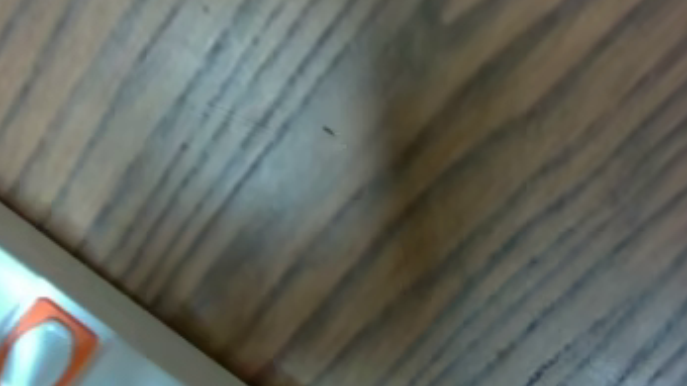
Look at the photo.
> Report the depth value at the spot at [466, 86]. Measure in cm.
13.8 centimeters.
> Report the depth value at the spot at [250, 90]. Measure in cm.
13.9 centimeters.
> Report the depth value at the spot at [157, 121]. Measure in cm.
14.0 centimeters.
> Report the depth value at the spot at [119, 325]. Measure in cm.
13.0 centimeters.
